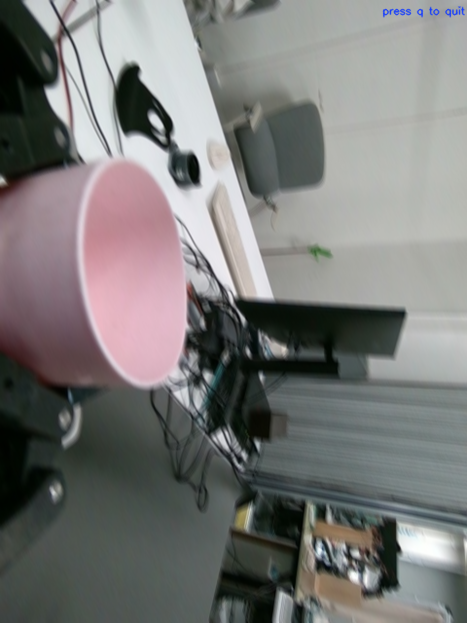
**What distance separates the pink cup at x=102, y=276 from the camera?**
0.15 m.

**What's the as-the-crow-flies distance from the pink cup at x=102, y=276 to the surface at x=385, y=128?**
2.22 m.

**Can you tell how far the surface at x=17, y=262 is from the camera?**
0.09 m.

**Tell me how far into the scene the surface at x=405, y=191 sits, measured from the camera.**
2.20 m.

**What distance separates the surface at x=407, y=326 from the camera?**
2.10 m.

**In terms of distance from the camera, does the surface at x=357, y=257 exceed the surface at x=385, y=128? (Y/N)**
Y.

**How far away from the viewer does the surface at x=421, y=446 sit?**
2.17 m.

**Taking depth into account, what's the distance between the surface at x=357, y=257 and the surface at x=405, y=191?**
0.50 m.

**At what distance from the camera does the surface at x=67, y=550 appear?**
0.55 m.

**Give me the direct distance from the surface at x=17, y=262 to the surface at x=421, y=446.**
2.50 m.

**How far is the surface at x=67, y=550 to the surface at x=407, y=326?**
2.00 m.

